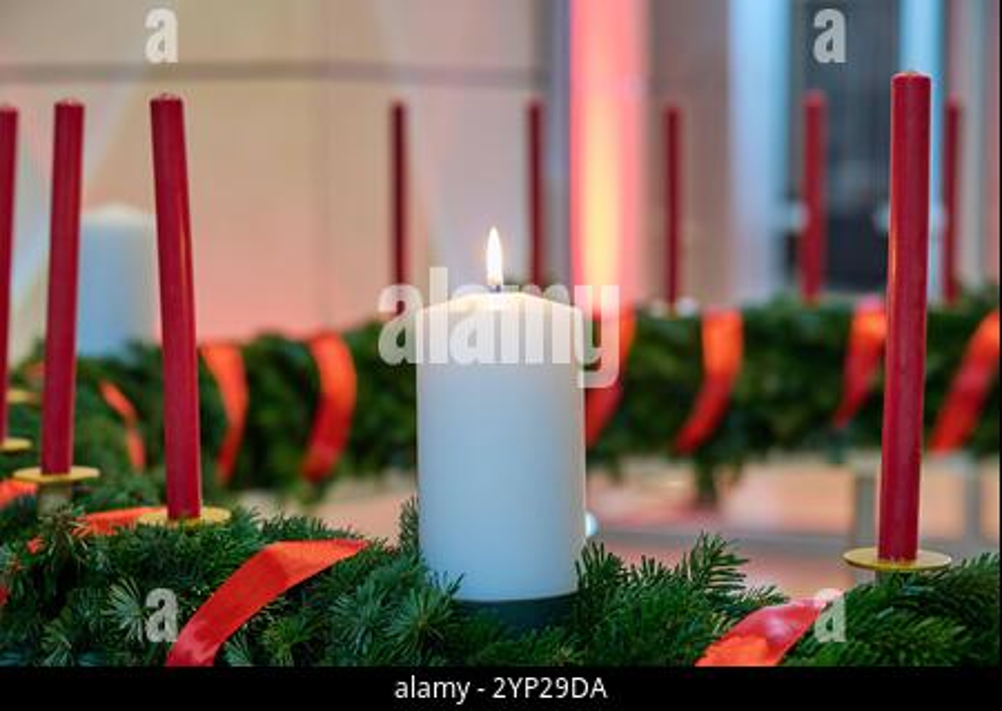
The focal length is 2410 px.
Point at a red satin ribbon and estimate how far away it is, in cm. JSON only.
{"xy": [252, 593], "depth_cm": 133.2}
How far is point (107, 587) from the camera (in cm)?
139.5
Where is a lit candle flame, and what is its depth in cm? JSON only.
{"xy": [495, 261], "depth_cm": 137.4}
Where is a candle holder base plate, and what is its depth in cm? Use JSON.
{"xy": [524, 611], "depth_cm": 132.5}
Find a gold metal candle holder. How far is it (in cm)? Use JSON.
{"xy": [896, 565], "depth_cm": 132.0}
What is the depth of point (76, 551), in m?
1.42
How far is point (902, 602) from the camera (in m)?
1.31
